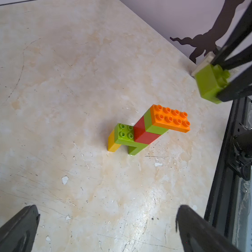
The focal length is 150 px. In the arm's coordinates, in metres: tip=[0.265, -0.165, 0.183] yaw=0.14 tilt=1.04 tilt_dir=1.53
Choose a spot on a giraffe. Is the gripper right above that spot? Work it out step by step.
Giraffe: at (141, 133)
Going straight down, the gripper lands at: (72, 222)
Offset right in the picture ≈ 0.093 m
Offset up in the picture ≈ 0.121 m
Picture right, in the arm's axes = (cos(yaw), sin(yaw)) = (cos(0.14), sin(0.14)) = (0.990, 0.140)
Picture up, in the arm's axes = (-sin(yaw), cos(yaw)) = (-0.140, 0.990)
Move = offset right * picture right + offset up * picture up = 0.093 * (0.990, 0.140) + 0.121 * (-0.140, 0.990) = (0.075, 0.133) m
Goal = tip + move = (0.265, -0.165) + (0.075, 0.133) = (0.340, -0.032) m
Length of the move = sqrt(0.075^2 + 0.133^2) = 0.153 m
Lined up (within 0.02 m)? 0.153 >= 0.02, so no
